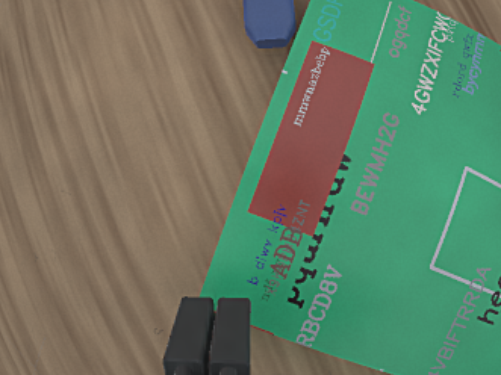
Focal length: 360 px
Q1. For the fingertips to meet the plug, what sideways, vertical and forward/back shift is required? I need it in cm. Use a full sentence.
A1. Along the gripper's own axes, the plug is offset from the fingertips by 1.6 centimeters right, 9.7 centimeters up and 4.5 centimeters forward.

Q2. For the fingertips to meet the book, what sideways, vertical and forward/back shift is required? I need it in cm. Use a full sentence.
A2. Along the gripper's own axes, the book is offset from the fingertips by 7.0 centimeters right, 3.1 centimeters up and 2.1 centimeters forward.

Q3. For the fingertips to meet the spot at 247,89, what sideways, vertical and forward/back shift is required? I need it in cm. Use a full sentence.
A3. Along the gripper's own axes, the spot at 247,89 is offset from the fingertips by 0.8 centimeters right, 6.6 centimeters up and 5.0 centimeters forward.

